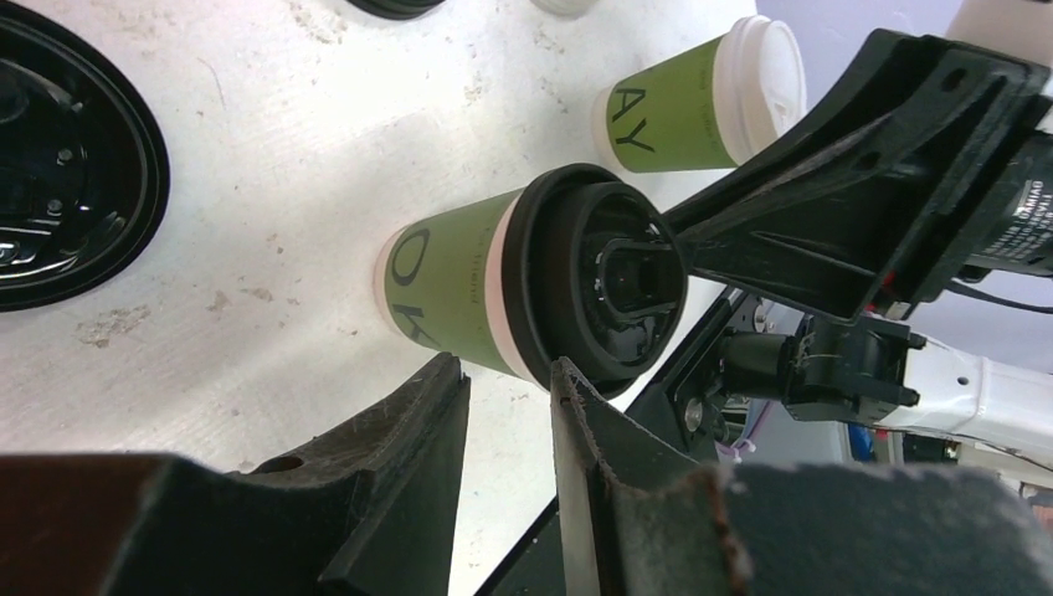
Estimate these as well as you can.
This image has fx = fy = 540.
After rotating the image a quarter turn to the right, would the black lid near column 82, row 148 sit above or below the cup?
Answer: above
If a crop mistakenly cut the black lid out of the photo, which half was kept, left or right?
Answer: right
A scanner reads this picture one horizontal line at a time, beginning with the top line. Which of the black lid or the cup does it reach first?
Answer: the black lid
